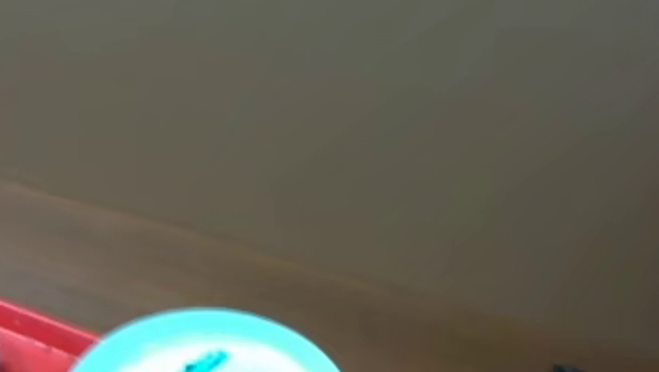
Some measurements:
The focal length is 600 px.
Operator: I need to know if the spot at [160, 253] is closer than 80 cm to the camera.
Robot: Yes.
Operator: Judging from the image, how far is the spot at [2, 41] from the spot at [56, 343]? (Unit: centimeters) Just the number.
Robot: 42.1
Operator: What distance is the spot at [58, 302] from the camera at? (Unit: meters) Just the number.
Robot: 0.493
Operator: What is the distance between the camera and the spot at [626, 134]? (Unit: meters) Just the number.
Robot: 0.566
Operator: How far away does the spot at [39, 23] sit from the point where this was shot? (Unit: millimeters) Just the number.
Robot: 655
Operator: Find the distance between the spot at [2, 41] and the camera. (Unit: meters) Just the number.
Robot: 0.672
